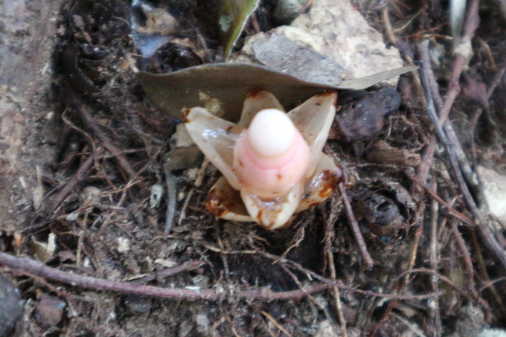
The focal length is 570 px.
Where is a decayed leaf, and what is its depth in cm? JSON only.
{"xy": [237, 85], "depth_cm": 13.2}
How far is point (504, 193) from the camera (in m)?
0.156
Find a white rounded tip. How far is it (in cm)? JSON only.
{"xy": [271, 132], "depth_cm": 11.1}
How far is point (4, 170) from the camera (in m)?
0.137
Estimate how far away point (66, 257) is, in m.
0.132
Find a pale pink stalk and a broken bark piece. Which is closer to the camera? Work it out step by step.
Pale pink stalk: at (271, 155), depth ≈ 11.4 cm
Broken bark piece: at (295, 59), depth ≈ 14.0 cm
Compare the depths: 11.4 < 14.0
Closer: pale pink stalk
